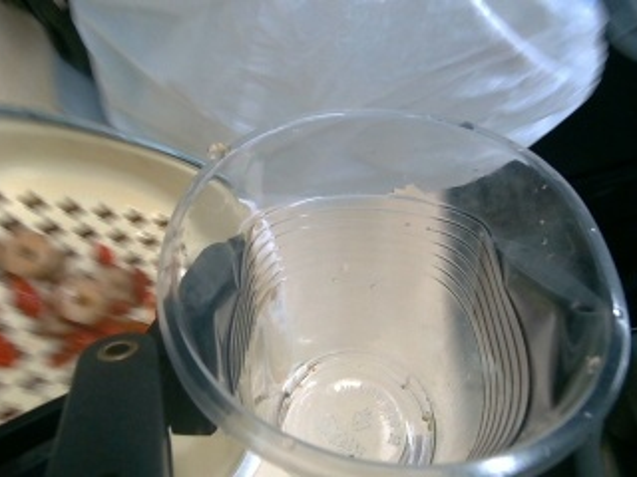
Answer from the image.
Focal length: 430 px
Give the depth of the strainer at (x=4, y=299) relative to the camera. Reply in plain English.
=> From the lens, the strainer at (x=4, y=299) is about 150 mm away.
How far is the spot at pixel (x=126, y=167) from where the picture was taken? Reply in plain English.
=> From where the picture was taken, the spot at pixel (x=126, y=167) is about 176 mm away.
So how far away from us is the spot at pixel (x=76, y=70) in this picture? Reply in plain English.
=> Relative to the camera, the spot at pixel (x=76, y=70) sits at a depth of 263 mm.
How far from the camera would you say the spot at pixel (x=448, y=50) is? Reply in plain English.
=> The spot at pixel (x=448, y=50) has a depth from the camera of 150 mm.
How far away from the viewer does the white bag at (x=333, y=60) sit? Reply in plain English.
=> The white bag at (x=333, y=60) sits 156 mm from the camera.
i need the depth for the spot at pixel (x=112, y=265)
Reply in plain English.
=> The depth at the spot at pixel (x=112, y=265) is 176 mm.
